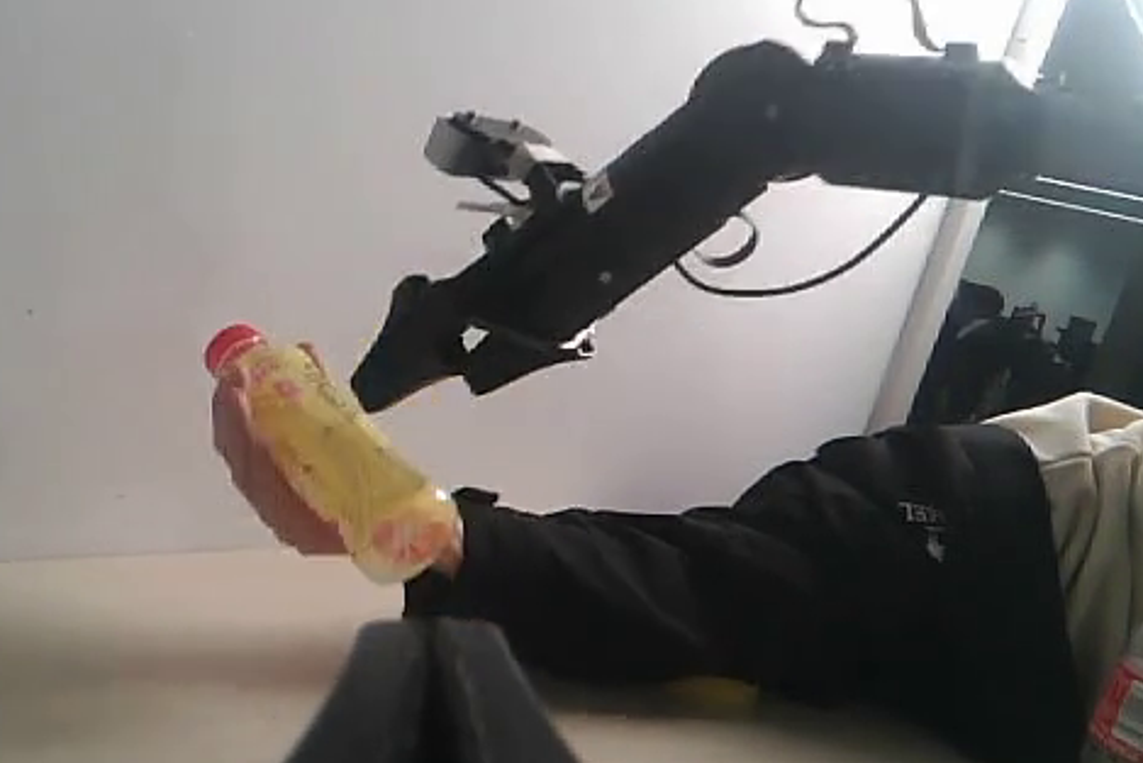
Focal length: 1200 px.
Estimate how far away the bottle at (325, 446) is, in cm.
57.6
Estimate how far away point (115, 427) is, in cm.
79.7
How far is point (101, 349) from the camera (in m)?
0.772
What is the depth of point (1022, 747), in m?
0.793
